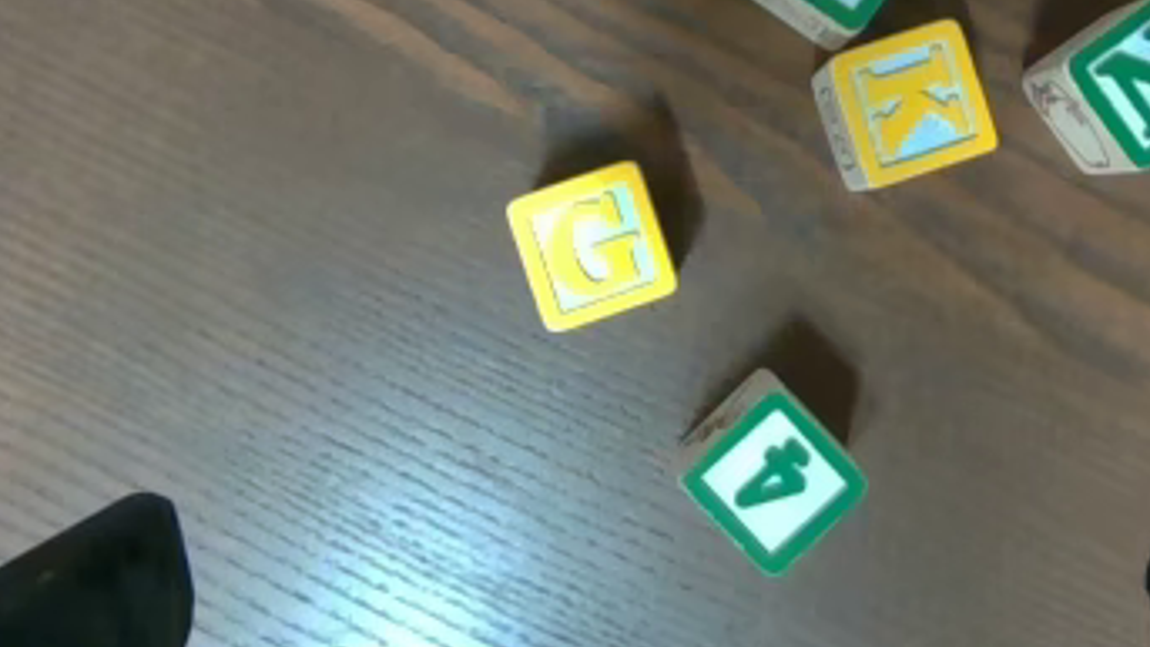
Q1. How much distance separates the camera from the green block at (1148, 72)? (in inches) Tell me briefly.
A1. In camera coordinates, the green block at (1148, 72) has a depth of 9.3 inches.

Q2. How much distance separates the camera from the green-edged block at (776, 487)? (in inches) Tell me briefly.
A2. In camera coordinates, the green-edged block at (776, 487) has a depth of 9.2 inches.

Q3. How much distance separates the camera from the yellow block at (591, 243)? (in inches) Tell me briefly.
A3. In camera coordinates, the yellow block at (591, 243) has a depth of 9.2 inches.

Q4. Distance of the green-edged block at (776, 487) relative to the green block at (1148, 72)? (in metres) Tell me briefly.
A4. Straight-line distance, the green block at (1148, 72) to the green-edged block at (776, 487): 0.121 metres.

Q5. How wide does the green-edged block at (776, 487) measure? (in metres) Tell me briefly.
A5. The width across the green-edged block at (776, 487) works out to 0.030 metres.

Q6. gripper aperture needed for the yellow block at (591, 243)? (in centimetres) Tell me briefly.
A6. Measured across, the yellow block at (591, 243) comes to 2.9 centimetres.

